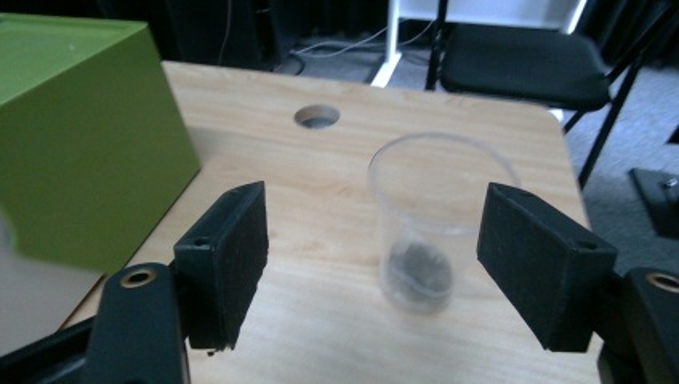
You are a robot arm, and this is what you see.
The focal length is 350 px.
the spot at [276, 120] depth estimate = 38.1 centimetres
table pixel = [321, 199]
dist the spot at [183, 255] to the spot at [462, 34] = 107.6 centimetres
